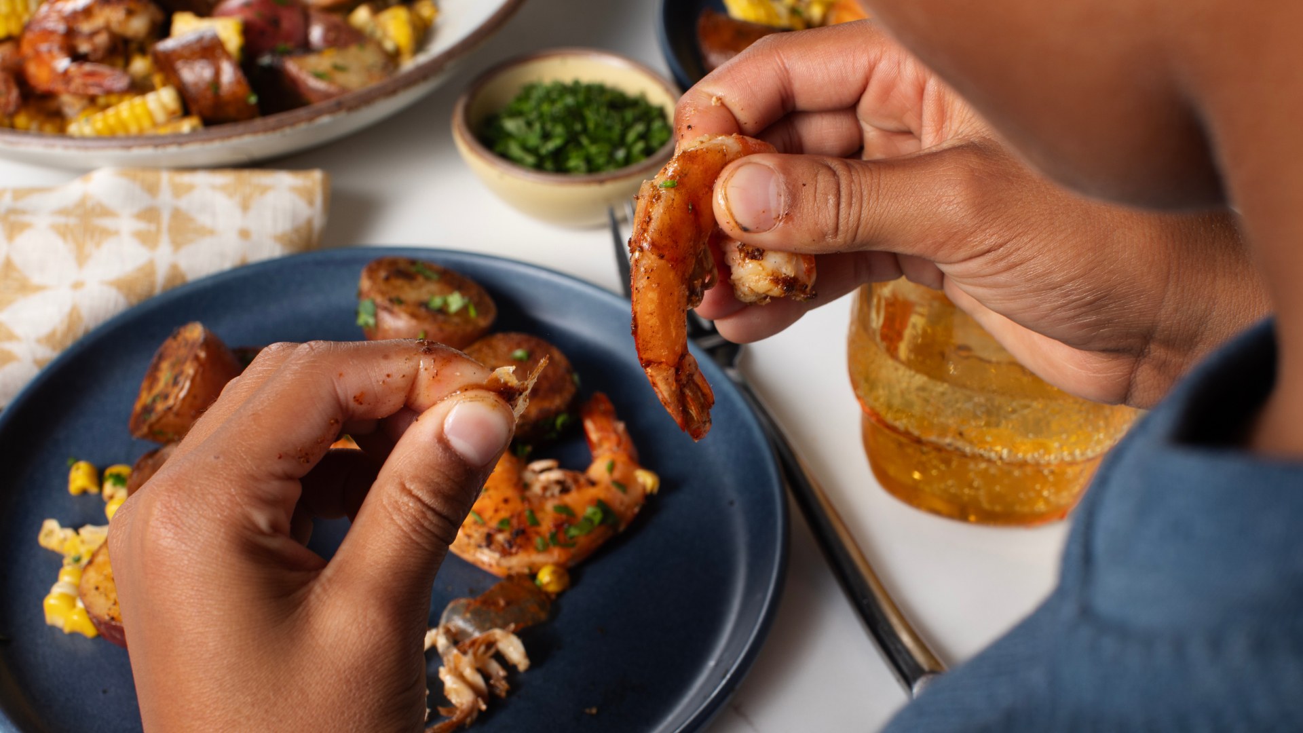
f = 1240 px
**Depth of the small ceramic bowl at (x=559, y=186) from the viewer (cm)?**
Roughly 44.3 cm.

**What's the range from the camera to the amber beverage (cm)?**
Roughly 36.1 cm.

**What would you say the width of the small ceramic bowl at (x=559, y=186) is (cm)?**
Roughly 8.0 cm.

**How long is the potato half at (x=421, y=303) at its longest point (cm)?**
Roughly 4.7 cm.

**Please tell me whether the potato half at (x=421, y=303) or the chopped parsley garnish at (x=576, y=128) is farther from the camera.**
The chopped parsley garnish.

